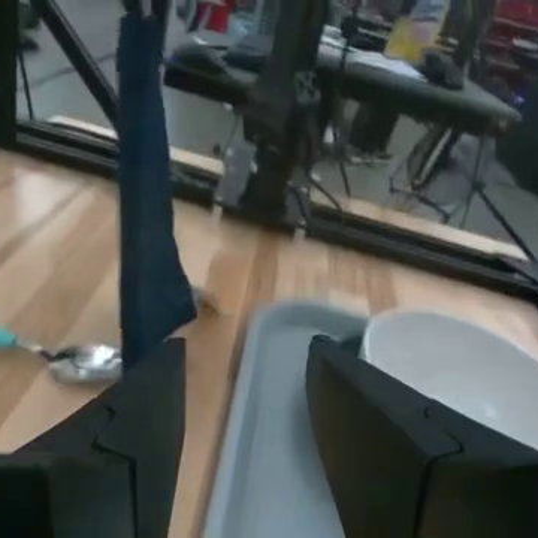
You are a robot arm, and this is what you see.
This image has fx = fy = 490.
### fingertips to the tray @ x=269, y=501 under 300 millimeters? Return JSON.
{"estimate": true}

